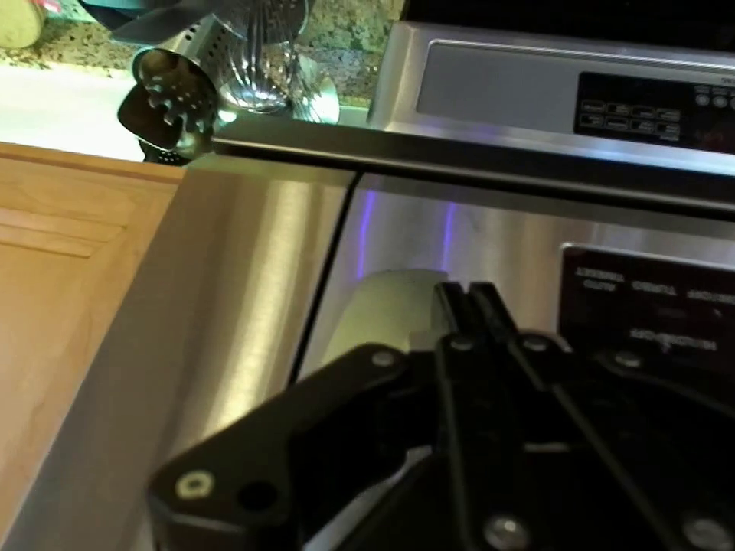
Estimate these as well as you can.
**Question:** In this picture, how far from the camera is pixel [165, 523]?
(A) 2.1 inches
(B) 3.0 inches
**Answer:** B

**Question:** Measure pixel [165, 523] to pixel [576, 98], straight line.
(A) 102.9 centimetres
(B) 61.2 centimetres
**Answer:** B

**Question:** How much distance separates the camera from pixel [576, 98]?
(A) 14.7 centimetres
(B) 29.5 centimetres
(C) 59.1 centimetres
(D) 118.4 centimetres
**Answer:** C

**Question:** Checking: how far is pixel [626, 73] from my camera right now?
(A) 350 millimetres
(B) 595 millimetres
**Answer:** B

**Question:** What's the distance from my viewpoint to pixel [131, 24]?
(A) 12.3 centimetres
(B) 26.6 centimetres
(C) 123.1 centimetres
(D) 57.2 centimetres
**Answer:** D

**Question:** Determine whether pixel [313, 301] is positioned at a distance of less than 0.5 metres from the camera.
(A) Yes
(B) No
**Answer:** A

